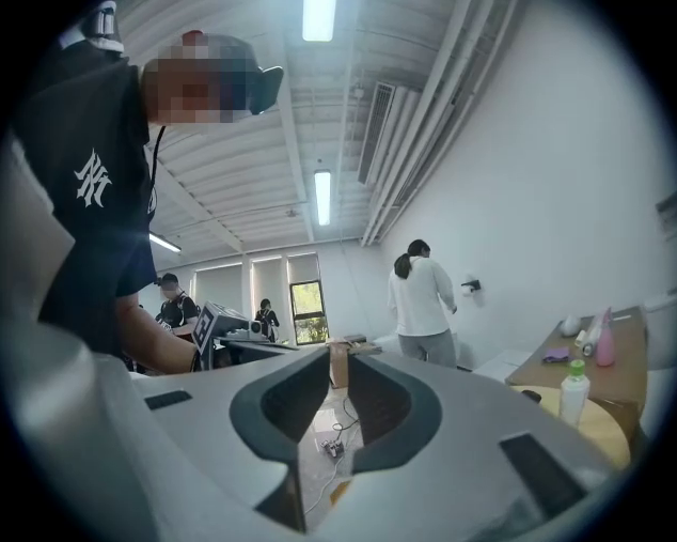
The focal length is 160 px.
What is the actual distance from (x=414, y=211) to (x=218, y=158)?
8.329 ft

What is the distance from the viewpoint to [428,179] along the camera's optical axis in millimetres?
1642

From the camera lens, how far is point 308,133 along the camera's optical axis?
1349 mm

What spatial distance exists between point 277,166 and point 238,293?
2.751 meters

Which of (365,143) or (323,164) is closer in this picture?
(365,143)

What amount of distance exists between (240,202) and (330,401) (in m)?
2.851

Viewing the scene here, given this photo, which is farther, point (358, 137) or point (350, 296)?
point (350, 296)

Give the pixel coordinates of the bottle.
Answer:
(573, 391)

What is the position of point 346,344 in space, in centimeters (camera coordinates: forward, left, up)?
(206.1, -10.5, -99.2)

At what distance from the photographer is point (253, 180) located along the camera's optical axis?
173.9 centimetres

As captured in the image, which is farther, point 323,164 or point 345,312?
point 345,312

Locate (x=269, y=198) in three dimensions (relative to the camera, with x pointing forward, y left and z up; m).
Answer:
(2.125, 0.999, 1.047)

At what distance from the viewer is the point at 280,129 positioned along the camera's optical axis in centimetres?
121.9

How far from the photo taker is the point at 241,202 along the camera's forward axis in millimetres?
2051

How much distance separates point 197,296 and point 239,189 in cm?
295.9

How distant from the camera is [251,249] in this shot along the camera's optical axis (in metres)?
3.237

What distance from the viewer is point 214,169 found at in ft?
4.597

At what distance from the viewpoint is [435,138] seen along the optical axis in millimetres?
1227
